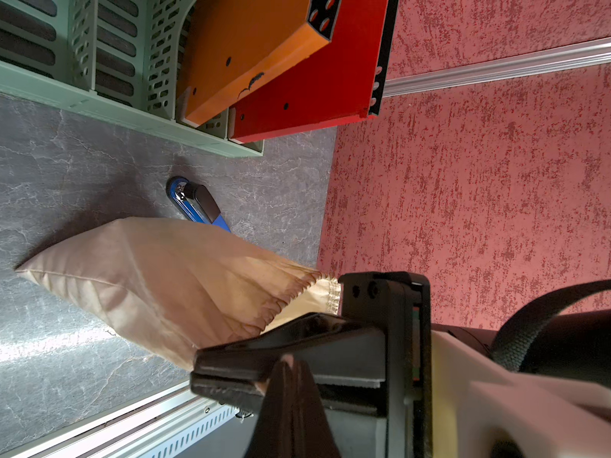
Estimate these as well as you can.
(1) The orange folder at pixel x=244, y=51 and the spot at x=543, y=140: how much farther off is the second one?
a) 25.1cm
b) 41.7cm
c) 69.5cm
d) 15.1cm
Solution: b
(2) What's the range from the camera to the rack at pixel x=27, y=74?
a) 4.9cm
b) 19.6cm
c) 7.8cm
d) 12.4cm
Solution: b
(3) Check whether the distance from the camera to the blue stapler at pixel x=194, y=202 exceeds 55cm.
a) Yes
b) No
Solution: b
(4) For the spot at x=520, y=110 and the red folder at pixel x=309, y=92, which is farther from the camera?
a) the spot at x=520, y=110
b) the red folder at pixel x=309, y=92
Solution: a
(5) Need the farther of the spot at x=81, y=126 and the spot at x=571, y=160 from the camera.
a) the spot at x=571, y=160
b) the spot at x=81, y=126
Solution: a
